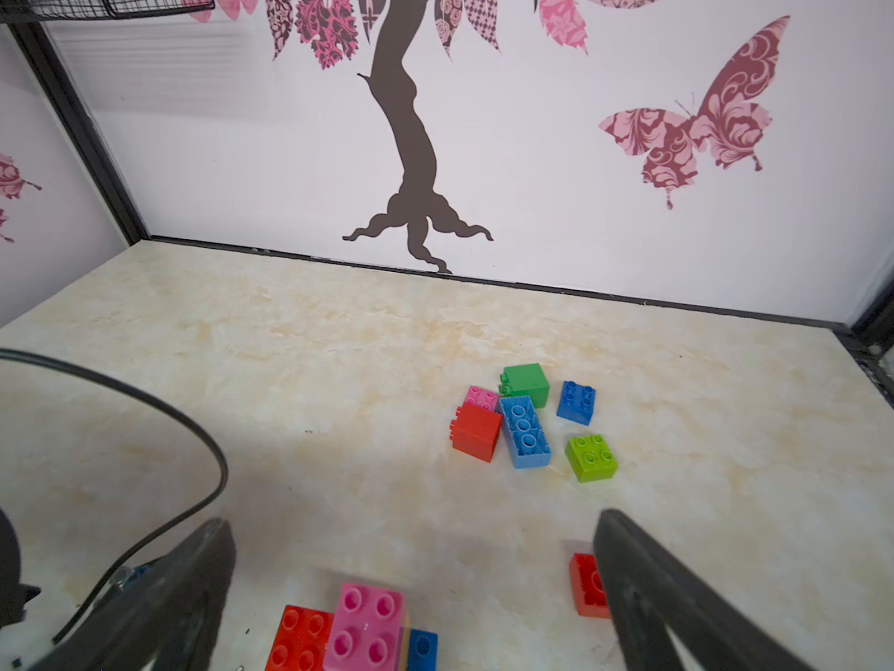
### Which horizontal direction does the small blue brick at (526, 441) take toward the pink brick at (370, 613) in this image, right or left?
Left.

### Considering only the image's vertical axis, to reach the pink brick at (370, 613), which way does the small blue brick at (526, 441) need to move?
Down.

### Would a robot that picked up the small blue brick at (526, 441) and carried it to the pink brick at (370, 613) need to move it farther from the camera or closer to the camera?
Closer.

